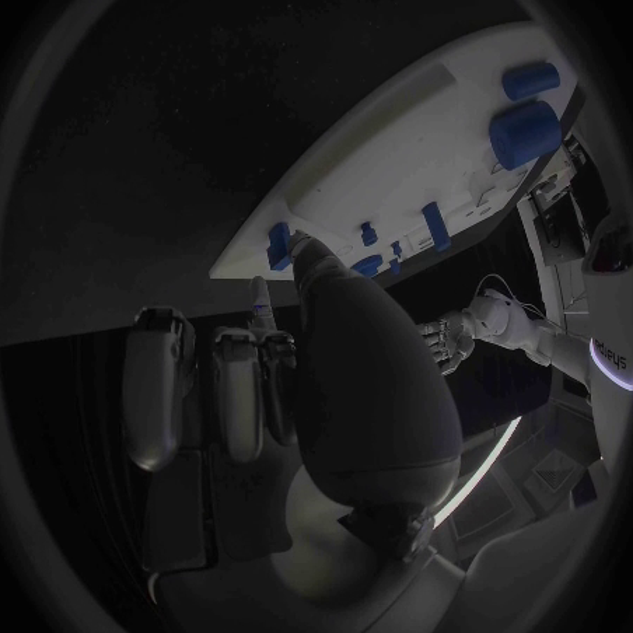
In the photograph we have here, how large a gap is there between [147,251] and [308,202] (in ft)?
0.417

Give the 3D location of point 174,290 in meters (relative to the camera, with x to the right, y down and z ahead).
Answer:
(-0.160, -0.023, 0.173)

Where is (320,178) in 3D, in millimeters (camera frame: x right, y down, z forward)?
(3, -61, 93)

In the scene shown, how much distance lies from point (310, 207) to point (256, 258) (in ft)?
0.288

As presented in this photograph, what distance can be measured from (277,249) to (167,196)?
0.084 meters

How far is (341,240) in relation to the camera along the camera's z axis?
207 millimetres

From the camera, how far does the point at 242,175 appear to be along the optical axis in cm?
9.4

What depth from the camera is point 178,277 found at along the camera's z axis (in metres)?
0.157

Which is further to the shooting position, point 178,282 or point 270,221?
point 178,282

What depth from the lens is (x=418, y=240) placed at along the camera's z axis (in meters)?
0.274

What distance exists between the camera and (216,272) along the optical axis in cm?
16.9

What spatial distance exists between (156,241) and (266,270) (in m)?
0.126

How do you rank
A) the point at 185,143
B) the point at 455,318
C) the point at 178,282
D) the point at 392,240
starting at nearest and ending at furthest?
1. the point at 185,143
2. the point at 178,282
3. the point at 392,240
4. the point at 455,318

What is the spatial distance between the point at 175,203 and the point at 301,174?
8.0 cm

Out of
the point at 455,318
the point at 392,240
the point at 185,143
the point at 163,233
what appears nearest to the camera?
the point at 185,143

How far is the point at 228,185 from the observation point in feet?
0.314

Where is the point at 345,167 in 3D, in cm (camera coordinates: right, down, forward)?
(1.6, -6.4, 8.8)

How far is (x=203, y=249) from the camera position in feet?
0.458

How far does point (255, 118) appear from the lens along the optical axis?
0.218ft

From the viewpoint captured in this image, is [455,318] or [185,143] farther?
[455,318]

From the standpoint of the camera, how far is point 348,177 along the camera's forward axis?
96 millimetres

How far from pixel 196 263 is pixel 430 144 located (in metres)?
0.200

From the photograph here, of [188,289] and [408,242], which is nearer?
[188,289]
